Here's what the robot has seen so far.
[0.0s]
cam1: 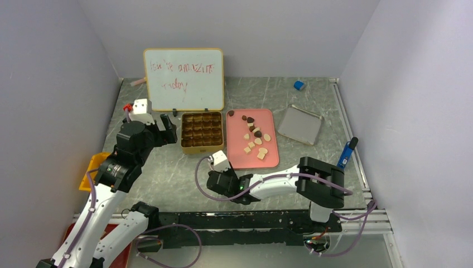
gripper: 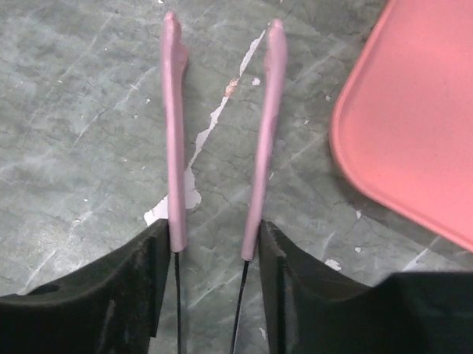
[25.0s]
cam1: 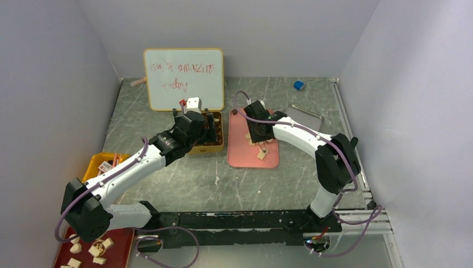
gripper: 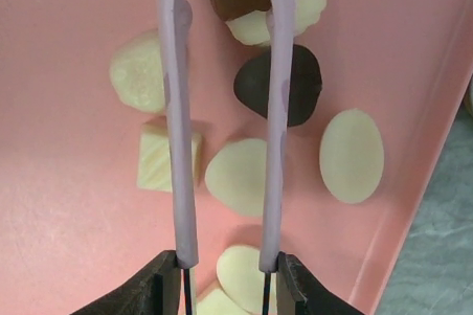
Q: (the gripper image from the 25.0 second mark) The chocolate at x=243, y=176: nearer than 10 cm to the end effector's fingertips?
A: yes
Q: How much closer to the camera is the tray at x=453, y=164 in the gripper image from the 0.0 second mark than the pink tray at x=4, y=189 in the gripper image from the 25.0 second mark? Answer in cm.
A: 3.2 cm
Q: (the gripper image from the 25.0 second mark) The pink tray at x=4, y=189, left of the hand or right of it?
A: left
